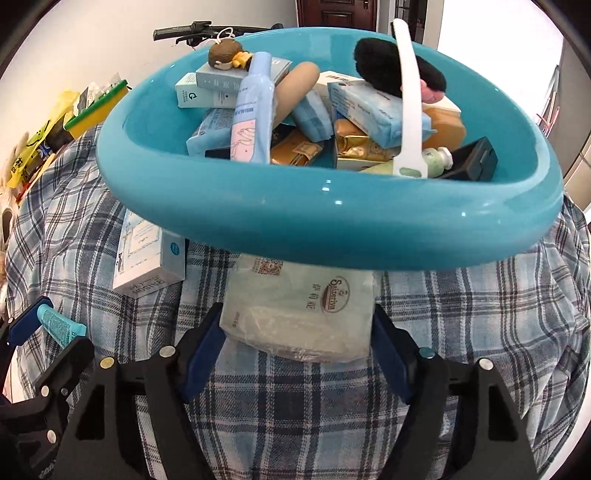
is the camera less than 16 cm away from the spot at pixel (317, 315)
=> yes
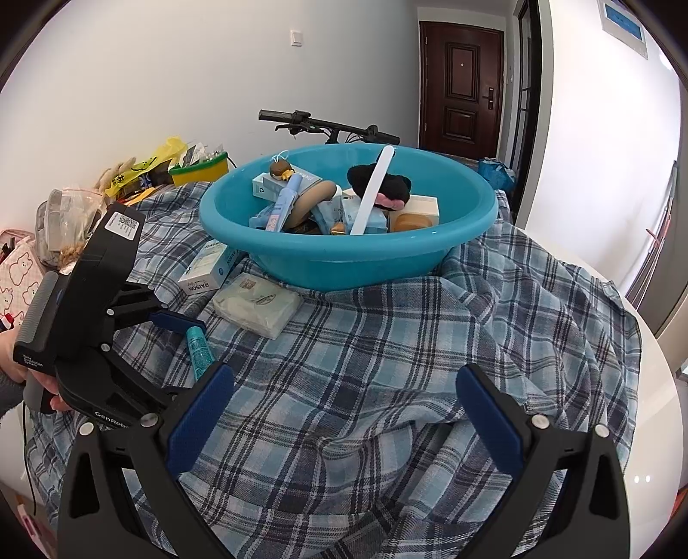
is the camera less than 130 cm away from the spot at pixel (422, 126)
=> no
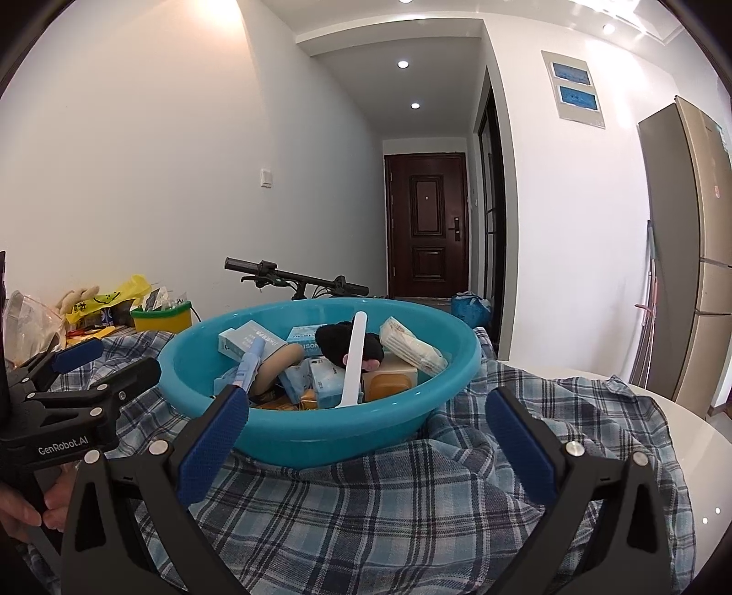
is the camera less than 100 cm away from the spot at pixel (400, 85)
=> no
